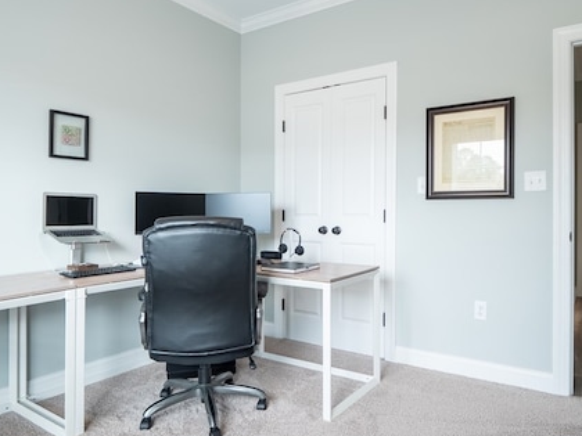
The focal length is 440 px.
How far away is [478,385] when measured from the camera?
2732mm

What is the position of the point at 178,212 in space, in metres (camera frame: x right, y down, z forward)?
(-0.81, -0.04, 3.22)

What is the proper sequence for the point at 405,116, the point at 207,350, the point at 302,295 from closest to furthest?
the point at 207,350, the point at 405,116, the point at 302,295

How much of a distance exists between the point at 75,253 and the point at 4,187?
1.82 feet

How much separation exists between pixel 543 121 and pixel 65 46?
297cm

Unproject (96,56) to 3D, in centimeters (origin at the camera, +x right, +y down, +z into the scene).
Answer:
(-127, -106, 293)

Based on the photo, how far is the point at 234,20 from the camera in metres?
3.91

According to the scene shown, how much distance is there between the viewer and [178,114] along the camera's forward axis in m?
3.49

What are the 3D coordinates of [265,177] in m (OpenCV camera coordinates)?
(-0.22, -0.36, 3.94)

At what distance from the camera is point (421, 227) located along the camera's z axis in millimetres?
3078

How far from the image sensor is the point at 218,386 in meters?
2.49

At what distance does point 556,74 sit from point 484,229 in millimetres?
1024

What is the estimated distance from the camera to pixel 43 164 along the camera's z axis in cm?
267

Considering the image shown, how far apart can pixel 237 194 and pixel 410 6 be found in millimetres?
1846

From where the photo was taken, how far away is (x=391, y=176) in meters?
3.20

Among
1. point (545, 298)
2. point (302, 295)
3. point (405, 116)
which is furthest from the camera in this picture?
point (302, 295)

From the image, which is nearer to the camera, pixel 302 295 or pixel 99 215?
pixel 99 215

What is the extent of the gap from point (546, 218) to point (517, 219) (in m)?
0.16

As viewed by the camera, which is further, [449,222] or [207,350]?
[449,222]

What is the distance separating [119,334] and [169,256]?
51.7 inches

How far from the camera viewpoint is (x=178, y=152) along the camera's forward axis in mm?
3492

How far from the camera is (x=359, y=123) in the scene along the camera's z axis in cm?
337

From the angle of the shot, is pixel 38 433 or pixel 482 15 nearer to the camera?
pixel 38 433
